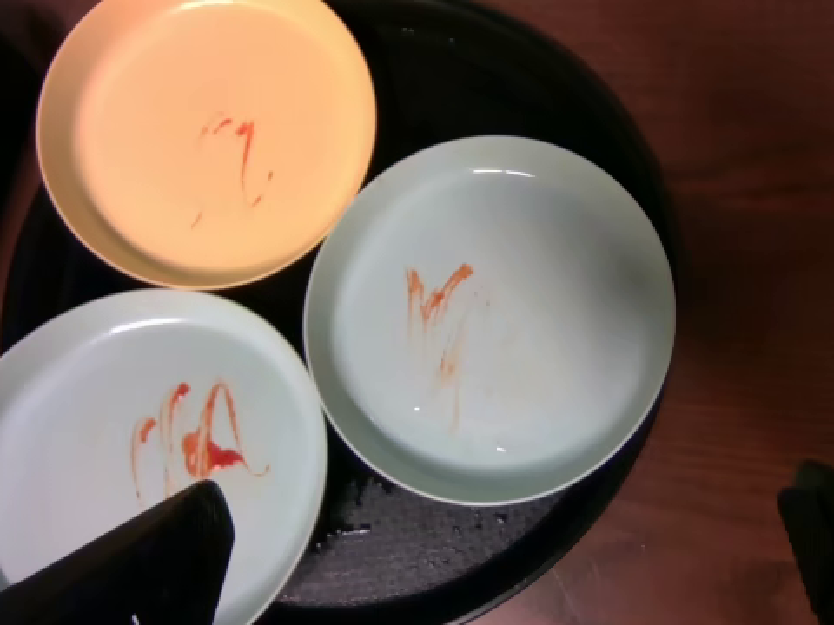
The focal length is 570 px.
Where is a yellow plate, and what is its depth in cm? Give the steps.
Location: (209, 111)
Opposite edges: (37, 144), (372, 144)
Size in pixels = 372 - 37 = 335 px
Actual size: about 17.9 cm
Depth = focal length * actual size / size in pixels = 570 * 17.9 / 335 = 30.5 cm
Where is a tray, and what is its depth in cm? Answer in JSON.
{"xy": [414, 561], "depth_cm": 27.9}
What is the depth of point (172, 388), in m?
0.30
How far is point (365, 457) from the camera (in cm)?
27.2
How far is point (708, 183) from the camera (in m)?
0.31
